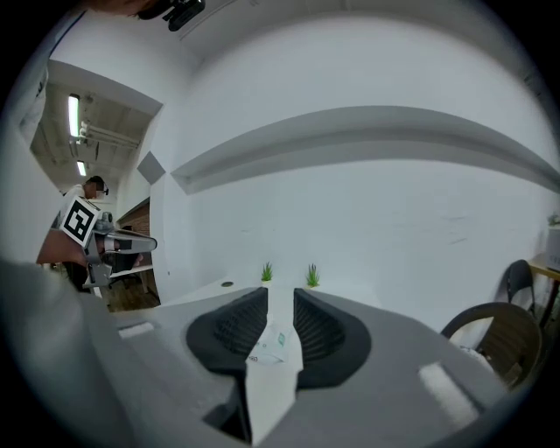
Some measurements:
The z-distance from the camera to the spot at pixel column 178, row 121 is 30.5 inches.
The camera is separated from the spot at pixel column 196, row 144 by 26.1 inches.
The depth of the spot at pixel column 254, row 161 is 27.3 inches.
